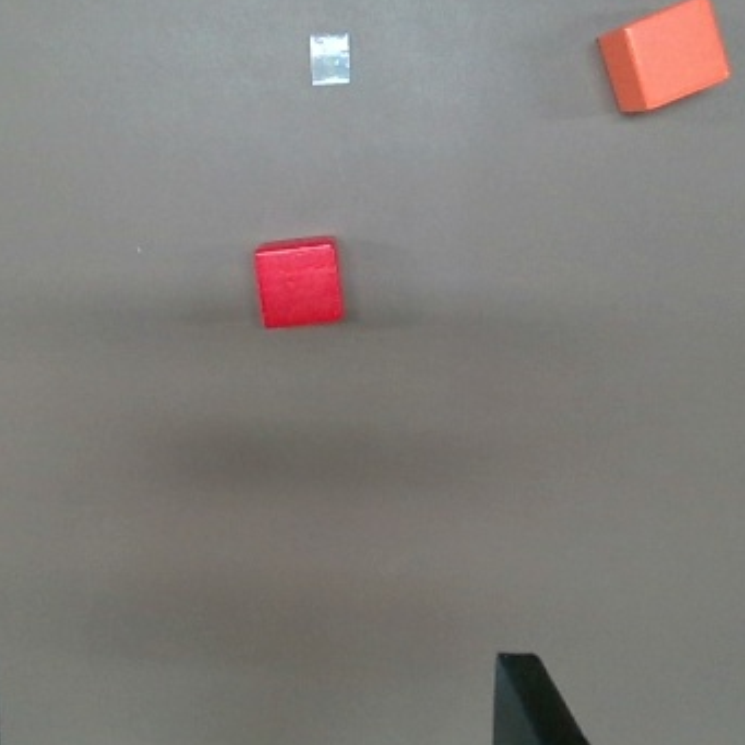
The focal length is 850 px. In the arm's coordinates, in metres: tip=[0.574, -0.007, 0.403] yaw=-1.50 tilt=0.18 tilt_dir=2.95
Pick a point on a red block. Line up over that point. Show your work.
Red block: at (298, 272)
Going straight down, the gripper lands at: (311, 300)
Error right in the image ≈ -0.008 m
Error up in the image ≈ 0.018 m
Image right, in the arm's axes = (cos(yaw), sin(yaw)) = (cos(-1.50), sin(-1.50)) = (0.071, -0.997)
Image up, in the arm's axes = (-sin(yaw), cos(yaw)) = (0.997, 0.071)
Move = error right × image right + error up × image up = -0.008 × (0.071, -0.997) + 0.018 × (0.997, 0.071) = (0.017, 0.009) m
New position = tip + move = (0.574, -0.007) + (0.017, 0.009) = (0.591, 0.002) m
Distance to move = √(0.017² + 0.009²) = 0.019 m
Lined up already (within 0.02 m)? 0.019 < 0.02, so yes
